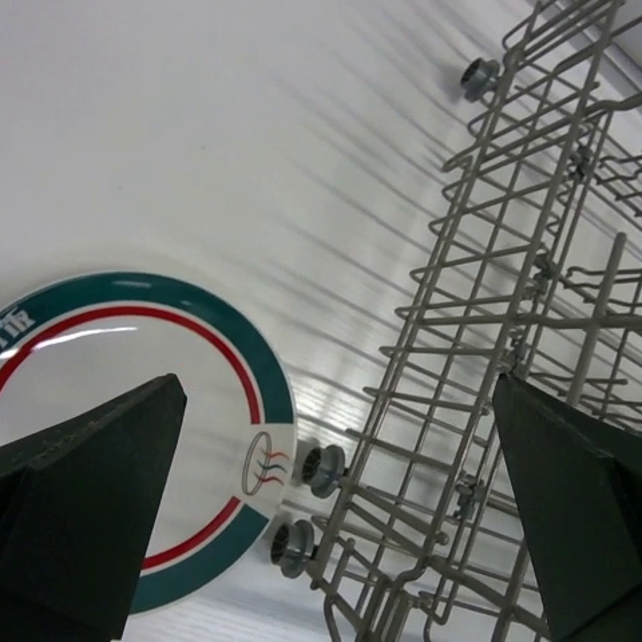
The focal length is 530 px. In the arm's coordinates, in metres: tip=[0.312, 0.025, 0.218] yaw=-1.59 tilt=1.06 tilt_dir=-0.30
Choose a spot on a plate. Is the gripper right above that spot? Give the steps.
Plate: at (84, 340)
Spot straight below the gripper: (201, 386)
Gap right in the picture ~ -0.069 m
Gap up in the picture ~ 0.027 m
Picture right, in the arm's axes = (cos(yaw), sin(yaw)) = (cos(-1.59), sin(-1.59)) = (-0.019, -1.000)
Picture up, in the arm's axes = (-sin(yaw), cos(yaw)) = (1.000, -0.019)
Move = gap right * picture right + gap up * picture up = -0.069 * (-0.019, -1.000) + 0.027 * (1.000, -0.019) = (0.028, 0.068) m
Target = tip + move = (0.312, 0.025) + (0.028, 0.068) = (0.340, 0.093) m
Distance to move = sqrt(0.028**2 + 0.068**2) = 0.074 m
Lined up (within 0.02 m)? 0.074 >= 0.02, so no
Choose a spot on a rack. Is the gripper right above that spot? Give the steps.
Rack: at (597, 224)
Spot straight below the gripper: (201, 386)
Gap right in the picture ~ 0.365 m
Gap up in the picture ~ 0.153 m
Picture right, in the arm's axes = (cos(yaw), sin(yaw)) = (cos(-1.59), sin(-1.59)) = (-0.019, -1.000)
Picture up, in the arm's axes = (-sin(yaw), cos(yaw)) = (1.000, -0.019)
Move = gap right * picture right + gap up * picture up = 0.365 * (-0.019, -1.000) + 0.153 * (1.000, -0.019) = (0.146, -0.368) m
Target = tip + move = (0.312, 0.025) + (0.146, -0.368) = (0.458, -0.343) m
Distance to move = sqrt(0.146**2 + (-0.368)**2) = 0.396 m
Lined up (within 0.02 m)? 0.396 >= 0.02, so no
